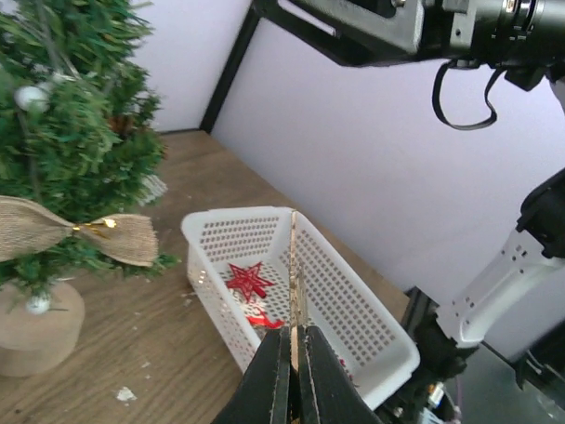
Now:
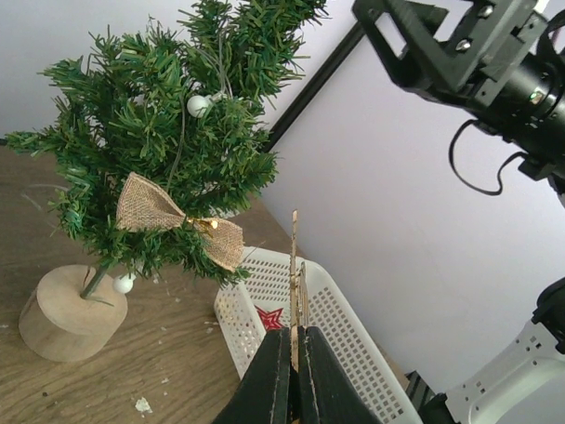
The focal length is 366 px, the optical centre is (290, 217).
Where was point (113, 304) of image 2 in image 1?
[67, 308]
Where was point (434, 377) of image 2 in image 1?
[435, 289]
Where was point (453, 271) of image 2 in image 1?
[438, 183]
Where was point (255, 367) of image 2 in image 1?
on the gripper
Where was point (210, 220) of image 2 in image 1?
[104, 220]
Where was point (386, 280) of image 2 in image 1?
[372, 205]
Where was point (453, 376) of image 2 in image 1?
[453, 285]
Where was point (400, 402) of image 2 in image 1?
[392, 330]
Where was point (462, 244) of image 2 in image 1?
[442, 153]
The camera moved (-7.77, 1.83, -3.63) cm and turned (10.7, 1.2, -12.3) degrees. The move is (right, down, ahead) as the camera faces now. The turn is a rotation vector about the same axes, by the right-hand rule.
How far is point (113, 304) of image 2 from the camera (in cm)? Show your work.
In image 1: (67, 308)
Lens distortion: small
Without the rotation = (67, 308) rotated by (-10.7, -1.2, 12.3) degrees = (21, 331)
Parallax in x = 21 − 113 = -92 px
Pixels from centre = 21 − 290 = -269 px
Depth = (focal length × move right − pixels from centre × move ahead) / parallax = (366 × (-7.77) − (-269) × (-3.63)) / (-92) = (-2843.82 − 976.47) / (-92) = -3820.29 / (-92) = 41.5 cm
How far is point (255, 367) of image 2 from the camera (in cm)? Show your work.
In image 1: it moves with the camera, so can't triangulate
Depth ≈ 7.0 cm
